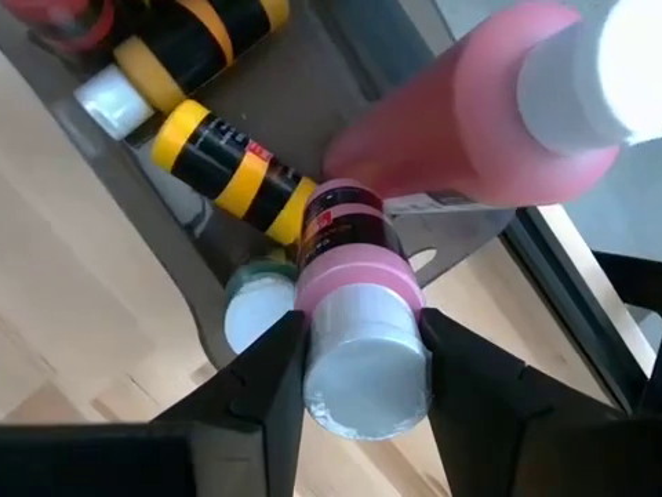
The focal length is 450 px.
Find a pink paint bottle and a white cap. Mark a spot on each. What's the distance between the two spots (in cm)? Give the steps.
Pink paint bottle: pixel (559, 87), depth ~ 9.0 cm
White cap: pixel (617, 76), depth ~ 8.1 cm
Offset in the image plane ~ 0.6 cm
Depth offset = 9.0 - 8.1 = 0.9 cm
Distance = sqrt(offset in the image plane**2 + depth offset**2) = sqrt(0.6**2 + 0.9**2) = 1.1 cm
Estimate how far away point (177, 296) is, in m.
0.238
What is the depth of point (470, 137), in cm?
11.1
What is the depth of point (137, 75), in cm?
19.0
